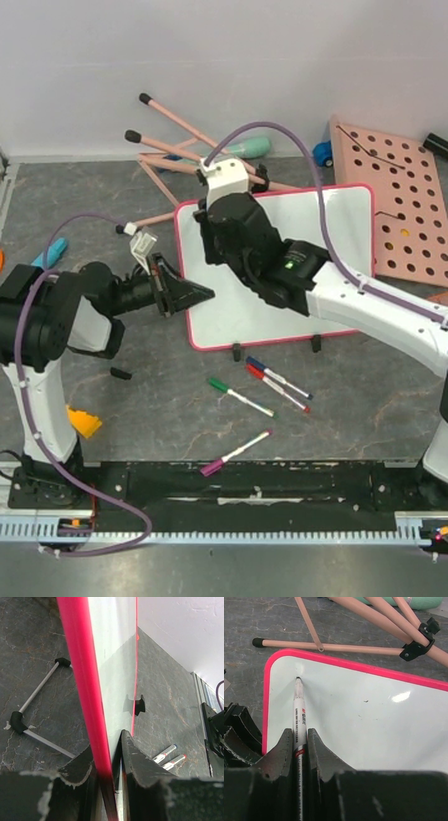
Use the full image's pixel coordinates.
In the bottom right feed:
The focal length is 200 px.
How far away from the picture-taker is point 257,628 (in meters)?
0.444

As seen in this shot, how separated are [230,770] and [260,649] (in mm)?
448

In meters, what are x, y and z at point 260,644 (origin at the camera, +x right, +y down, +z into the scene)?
(-0.164, -0.140, 0.418)

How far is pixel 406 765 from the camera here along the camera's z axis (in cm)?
21.9

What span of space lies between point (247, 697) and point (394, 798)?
0.410 m

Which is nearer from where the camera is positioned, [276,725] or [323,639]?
[276,725]

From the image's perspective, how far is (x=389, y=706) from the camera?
18.8cm

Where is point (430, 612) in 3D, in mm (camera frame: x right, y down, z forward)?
(205, -212, 482)

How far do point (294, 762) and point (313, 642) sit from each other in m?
0.352

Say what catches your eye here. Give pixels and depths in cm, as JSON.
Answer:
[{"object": "marker", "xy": [299, 713], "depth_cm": 14.5}]

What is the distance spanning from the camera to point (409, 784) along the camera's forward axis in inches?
1.30

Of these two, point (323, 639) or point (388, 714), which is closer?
point (388, 714)

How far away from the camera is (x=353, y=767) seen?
0.231 metres

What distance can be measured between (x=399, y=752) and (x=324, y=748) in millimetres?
132

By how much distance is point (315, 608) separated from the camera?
469 millimetres

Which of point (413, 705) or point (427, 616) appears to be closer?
point (413, 705)

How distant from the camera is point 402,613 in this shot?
1.301 ft

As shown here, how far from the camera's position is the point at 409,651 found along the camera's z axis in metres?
0.365
